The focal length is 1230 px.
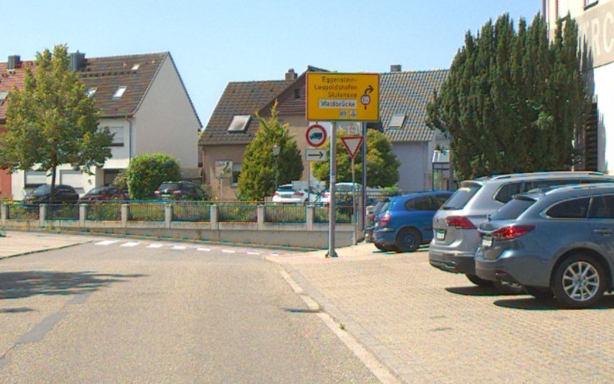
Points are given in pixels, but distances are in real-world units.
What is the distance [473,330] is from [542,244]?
239cm

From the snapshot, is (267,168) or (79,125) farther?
(267,168)

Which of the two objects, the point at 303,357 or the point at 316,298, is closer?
the point at 303,357

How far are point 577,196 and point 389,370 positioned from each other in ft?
18.8

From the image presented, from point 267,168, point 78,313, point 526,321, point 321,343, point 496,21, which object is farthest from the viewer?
point 267,168

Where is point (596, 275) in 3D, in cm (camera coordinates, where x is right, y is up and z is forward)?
(363, -100, 1555)

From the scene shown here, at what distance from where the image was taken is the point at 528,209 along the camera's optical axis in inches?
615

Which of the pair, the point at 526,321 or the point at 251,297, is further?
the point at 251,297

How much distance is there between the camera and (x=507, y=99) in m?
28.6

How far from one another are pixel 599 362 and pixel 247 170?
6791 centimetres

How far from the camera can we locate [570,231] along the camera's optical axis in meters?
15.6

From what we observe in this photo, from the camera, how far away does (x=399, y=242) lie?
31450 millimetres

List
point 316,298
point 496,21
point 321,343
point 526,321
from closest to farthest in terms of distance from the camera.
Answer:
point 321,343
point 526,321
point 316,298
point 496,21

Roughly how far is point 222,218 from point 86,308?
153 ft

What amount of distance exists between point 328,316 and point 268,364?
4.78m

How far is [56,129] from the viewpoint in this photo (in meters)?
66.6

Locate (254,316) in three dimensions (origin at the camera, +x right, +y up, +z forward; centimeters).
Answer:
(-67, -150, 1566)

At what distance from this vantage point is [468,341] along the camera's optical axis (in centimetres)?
1252

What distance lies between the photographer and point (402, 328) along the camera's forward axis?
13903 millimetres

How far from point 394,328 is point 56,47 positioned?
58.5m

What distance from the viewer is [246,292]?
1954cm

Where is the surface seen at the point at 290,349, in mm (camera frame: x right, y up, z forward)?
(-159, -1494, 12316)

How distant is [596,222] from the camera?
15.6m
